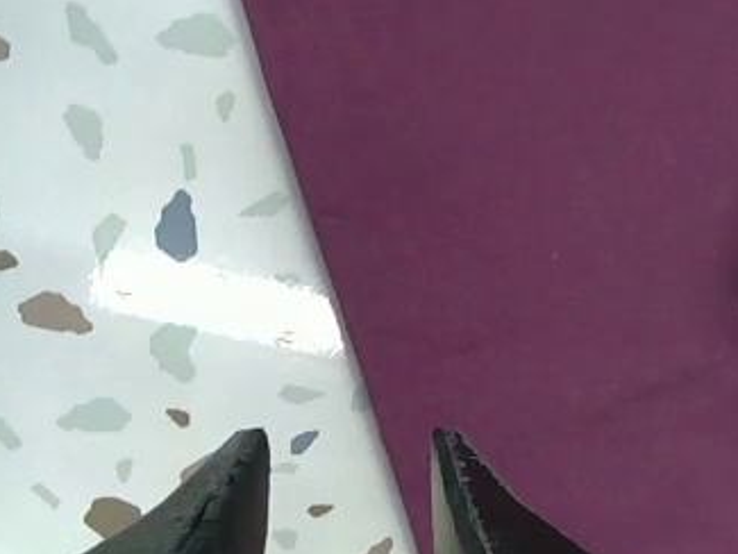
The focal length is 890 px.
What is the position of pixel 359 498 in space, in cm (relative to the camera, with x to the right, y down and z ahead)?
(-0.3, 7.8, 31.1)

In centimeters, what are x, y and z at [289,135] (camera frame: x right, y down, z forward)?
(-2.3, -4.2, 26.4)

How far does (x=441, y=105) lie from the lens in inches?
10.83

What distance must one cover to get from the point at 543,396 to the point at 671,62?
0.12 m

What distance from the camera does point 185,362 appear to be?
278 mm

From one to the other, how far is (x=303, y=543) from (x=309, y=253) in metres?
0.10

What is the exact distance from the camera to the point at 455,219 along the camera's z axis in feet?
0.94

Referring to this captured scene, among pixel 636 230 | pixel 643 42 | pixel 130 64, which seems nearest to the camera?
pixel 130 64

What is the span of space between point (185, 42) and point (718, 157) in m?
0.19

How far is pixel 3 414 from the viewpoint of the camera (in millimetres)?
266

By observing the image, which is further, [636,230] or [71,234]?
[636,230]

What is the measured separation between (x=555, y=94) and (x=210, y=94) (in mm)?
110

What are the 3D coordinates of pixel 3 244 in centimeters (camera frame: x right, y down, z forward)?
(-10.3, -0.9, 25.2)

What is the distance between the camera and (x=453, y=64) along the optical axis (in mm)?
272

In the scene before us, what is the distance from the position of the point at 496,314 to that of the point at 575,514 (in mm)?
93

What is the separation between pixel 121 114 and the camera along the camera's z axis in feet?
0.83

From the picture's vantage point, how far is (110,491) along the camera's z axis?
0.929 feet

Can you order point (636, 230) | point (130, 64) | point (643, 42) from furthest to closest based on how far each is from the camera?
point (636, 230) > point (643, 42) > point (130, 64)

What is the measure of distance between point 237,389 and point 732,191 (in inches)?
7.41

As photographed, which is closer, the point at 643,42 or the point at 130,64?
the point at 130,64

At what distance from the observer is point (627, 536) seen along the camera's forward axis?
1.139ft

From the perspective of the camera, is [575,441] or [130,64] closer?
[130,64]

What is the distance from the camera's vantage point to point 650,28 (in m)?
0.29
